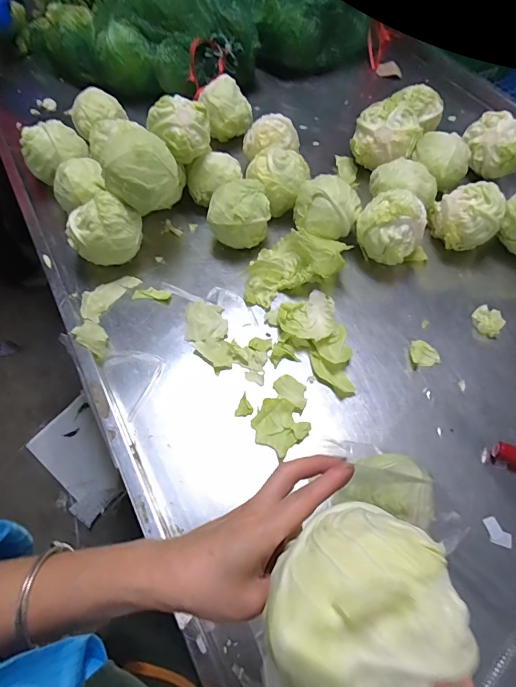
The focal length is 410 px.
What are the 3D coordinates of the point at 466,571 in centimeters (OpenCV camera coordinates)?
(26.0, 28.5, 50.7)

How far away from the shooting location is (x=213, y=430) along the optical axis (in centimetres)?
58.3

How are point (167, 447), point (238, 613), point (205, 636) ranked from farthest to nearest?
point (167, 447) → point (205, 636) → point (238, 613)

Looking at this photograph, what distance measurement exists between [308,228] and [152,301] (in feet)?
0.995

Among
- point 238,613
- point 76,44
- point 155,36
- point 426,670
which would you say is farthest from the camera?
point 76,44

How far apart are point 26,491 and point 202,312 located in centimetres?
105.9

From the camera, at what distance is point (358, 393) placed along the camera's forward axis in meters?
0.612

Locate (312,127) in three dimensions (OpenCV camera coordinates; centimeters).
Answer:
(12.9, -50.9, 95.5)

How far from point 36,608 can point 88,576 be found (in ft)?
0.105

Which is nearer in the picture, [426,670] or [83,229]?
[426,670]

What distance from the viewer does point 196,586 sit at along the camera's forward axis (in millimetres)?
248

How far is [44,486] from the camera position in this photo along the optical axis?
132.6 centimetres

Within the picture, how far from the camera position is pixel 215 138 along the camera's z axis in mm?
925

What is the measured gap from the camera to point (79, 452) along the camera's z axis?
138.9 cm

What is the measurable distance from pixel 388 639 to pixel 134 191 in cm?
64.9

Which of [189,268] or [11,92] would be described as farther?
[11,92]

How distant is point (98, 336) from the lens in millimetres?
636

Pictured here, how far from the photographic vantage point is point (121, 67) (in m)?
0.980

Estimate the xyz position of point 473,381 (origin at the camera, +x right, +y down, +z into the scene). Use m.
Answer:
(0.333, 0.059, 0.627)

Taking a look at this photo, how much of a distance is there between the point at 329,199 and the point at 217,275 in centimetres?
23.4

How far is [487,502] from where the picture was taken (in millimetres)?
538

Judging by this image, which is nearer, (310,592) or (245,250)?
(310,592)

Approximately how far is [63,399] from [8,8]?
1263mm
